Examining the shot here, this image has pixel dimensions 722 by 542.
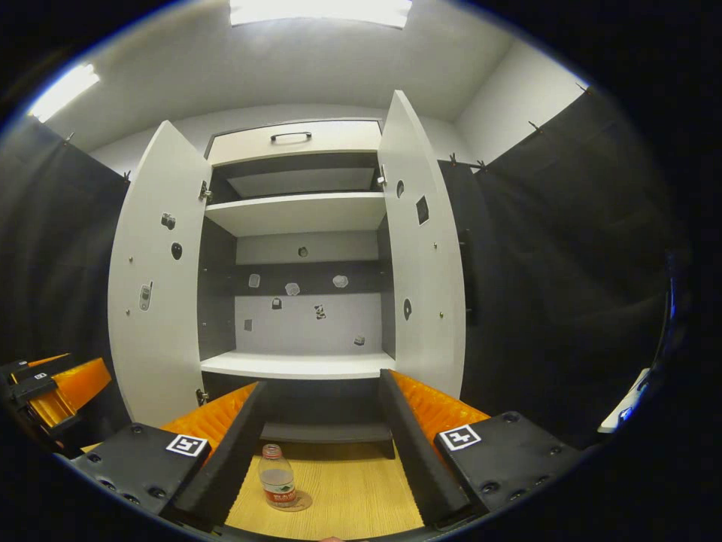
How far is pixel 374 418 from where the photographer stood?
0.608m

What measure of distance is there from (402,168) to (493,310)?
93.2cm

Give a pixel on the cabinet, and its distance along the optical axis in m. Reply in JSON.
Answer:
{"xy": [297, 365], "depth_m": 0.583}

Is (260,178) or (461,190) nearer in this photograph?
(260,178)

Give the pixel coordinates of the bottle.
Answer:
(277, 485)

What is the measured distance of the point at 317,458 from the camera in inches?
18.75

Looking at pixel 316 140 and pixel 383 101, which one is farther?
pixel 383 101

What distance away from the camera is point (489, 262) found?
42.34 inches

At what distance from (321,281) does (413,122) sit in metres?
0.630

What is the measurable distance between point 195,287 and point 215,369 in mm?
237

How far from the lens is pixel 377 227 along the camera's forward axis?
85.6 centimetres

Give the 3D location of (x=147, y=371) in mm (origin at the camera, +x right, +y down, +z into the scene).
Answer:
(-350, 197, 251)

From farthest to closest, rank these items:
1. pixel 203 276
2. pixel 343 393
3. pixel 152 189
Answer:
pixel 343 393 > pixel 203 276 > pixel 152 189

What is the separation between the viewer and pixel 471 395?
37.59 inches

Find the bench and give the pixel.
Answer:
[346, 497]

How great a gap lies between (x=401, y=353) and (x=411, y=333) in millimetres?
89

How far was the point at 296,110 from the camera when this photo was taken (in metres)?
1.686

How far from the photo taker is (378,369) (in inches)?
21.42

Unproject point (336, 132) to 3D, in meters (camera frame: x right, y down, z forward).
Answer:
(-0.051, -0.456, 0.593)

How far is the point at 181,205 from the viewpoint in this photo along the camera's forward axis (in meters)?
0.396
